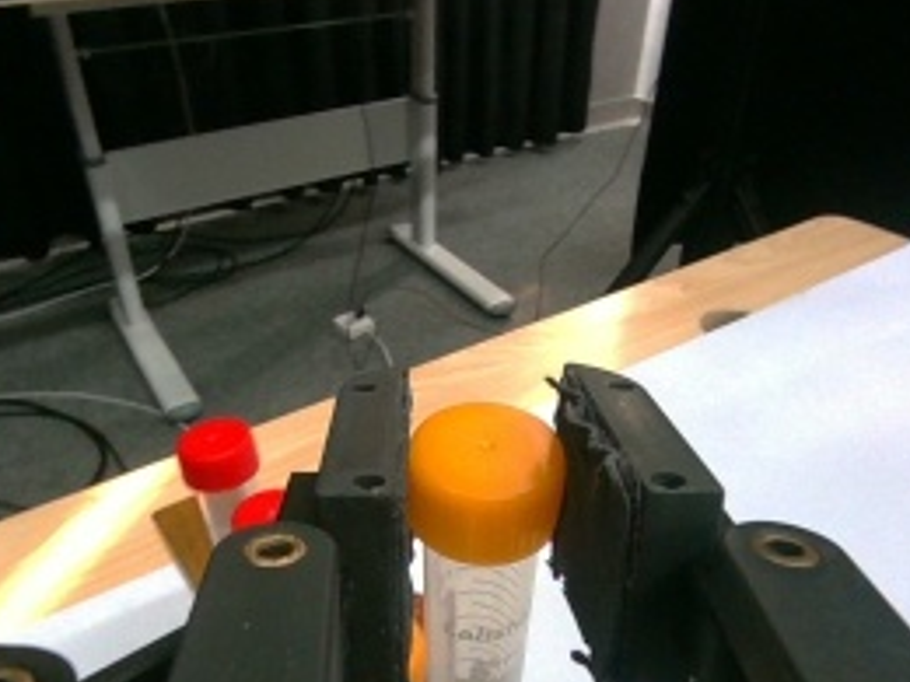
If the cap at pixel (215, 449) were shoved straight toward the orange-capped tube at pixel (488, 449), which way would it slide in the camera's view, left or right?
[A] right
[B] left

A

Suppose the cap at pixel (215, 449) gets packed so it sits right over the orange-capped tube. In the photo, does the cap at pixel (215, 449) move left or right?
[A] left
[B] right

B

